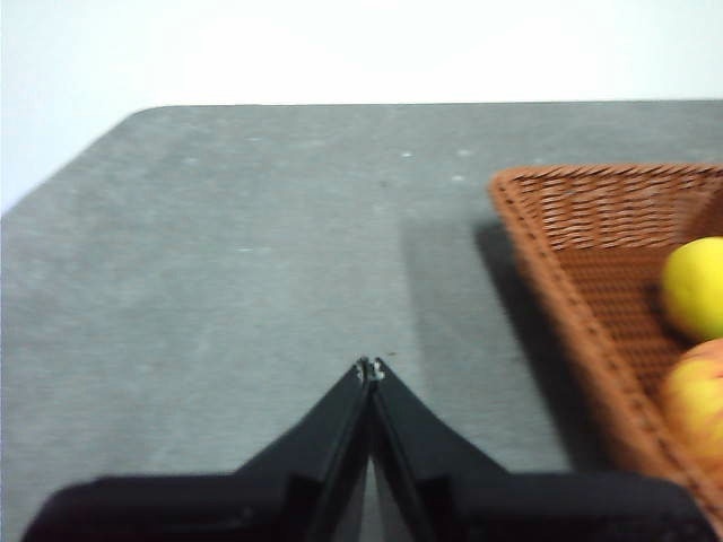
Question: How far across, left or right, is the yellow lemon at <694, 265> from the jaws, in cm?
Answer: right by 17.7 cm

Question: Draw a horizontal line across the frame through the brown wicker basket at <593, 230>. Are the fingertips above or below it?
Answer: below

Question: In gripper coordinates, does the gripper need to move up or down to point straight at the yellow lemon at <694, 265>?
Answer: down

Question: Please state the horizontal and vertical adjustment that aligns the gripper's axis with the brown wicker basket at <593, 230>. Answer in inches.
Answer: right by 6.6 in / down by 1.4 in

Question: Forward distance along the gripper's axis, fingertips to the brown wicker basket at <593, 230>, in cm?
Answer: 25.8 cm

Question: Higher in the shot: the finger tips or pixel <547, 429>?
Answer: the finger tips

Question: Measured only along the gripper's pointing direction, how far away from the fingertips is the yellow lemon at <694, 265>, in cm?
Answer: 15.0 cm

